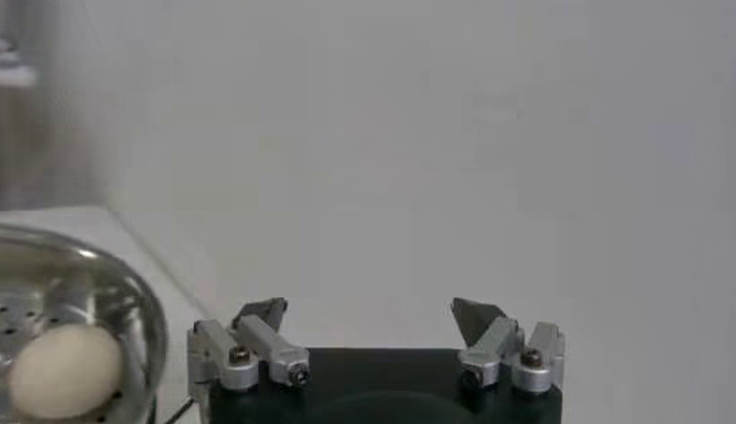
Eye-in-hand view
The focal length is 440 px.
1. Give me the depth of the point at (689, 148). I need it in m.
The point at (689, 148) sits about 0.307m away.
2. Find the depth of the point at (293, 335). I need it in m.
0.572m from the camera.
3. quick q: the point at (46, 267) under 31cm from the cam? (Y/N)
N.
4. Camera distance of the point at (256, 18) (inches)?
The point at (256, 18) sits about 21.9in away.
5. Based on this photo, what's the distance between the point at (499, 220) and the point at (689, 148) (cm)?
The distance is about 14.4cm.
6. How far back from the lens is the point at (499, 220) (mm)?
Estimated at 392mm.
